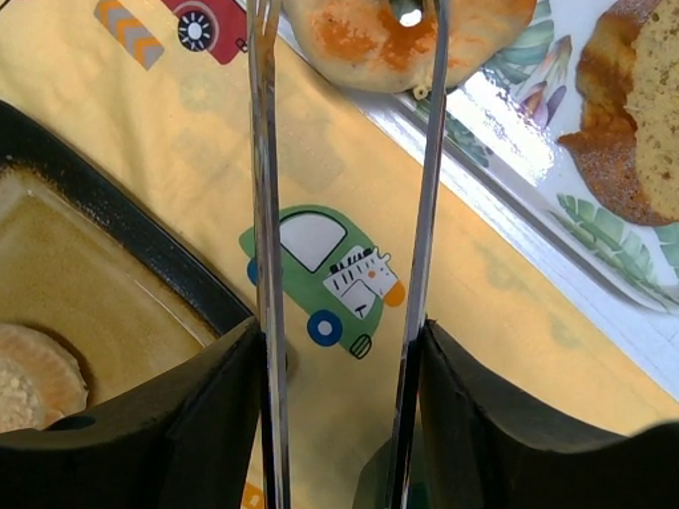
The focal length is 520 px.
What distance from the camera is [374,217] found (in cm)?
26.3

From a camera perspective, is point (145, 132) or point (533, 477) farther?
point (145, 132)

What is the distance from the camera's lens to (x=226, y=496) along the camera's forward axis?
0.349 ft

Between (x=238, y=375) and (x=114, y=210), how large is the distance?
0.167m

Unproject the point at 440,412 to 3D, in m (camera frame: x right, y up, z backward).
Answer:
(0.020, -0.032, -0.102)

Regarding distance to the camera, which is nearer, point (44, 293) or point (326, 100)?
point (326, 100)

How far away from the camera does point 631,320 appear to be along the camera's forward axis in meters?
0.257

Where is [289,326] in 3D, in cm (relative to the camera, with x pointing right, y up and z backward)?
(-2.6, -3.8, -27.4)

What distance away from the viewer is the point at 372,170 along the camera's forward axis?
260mm

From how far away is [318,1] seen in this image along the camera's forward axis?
206mm

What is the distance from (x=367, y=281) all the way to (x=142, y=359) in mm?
126

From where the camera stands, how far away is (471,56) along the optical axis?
0.735 ft

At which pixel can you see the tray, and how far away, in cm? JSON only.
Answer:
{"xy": [655, 266], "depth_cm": 25.1}

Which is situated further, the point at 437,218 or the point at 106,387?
the point at 106,387

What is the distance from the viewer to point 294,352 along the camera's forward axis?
27.6 cm

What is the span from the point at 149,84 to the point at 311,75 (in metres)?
0.081

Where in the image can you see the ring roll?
[403,5]

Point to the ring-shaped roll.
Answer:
(469,5)

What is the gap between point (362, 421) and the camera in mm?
277

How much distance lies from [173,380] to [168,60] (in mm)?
210
